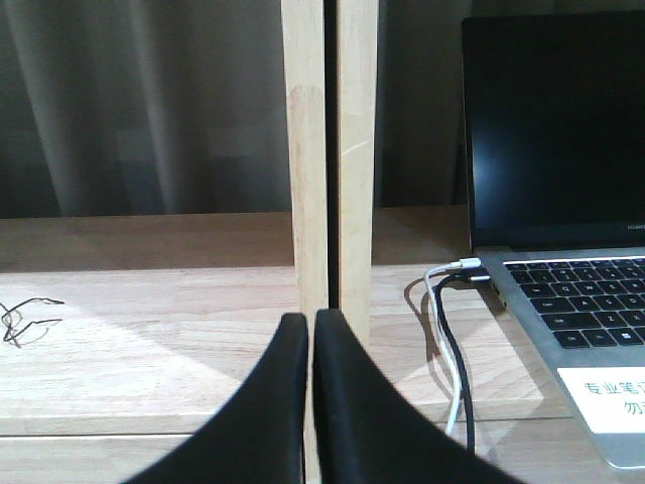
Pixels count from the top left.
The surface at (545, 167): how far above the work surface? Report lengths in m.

0.079 m

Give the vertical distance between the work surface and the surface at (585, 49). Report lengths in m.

0.177 m

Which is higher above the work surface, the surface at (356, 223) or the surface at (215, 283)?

The surface at (356, 223)

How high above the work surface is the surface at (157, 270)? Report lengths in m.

0.000 m

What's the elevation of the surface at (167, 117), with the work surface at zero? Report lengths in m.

0.094 m

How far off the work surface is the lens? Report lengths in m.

0.242 m

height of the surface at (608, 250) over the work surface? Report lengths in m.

0.016 m

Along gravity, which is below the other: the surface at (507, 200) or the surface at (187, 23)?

The surface at (507, 200)

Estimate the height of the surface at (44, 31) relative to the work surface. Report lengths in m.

0.199 m

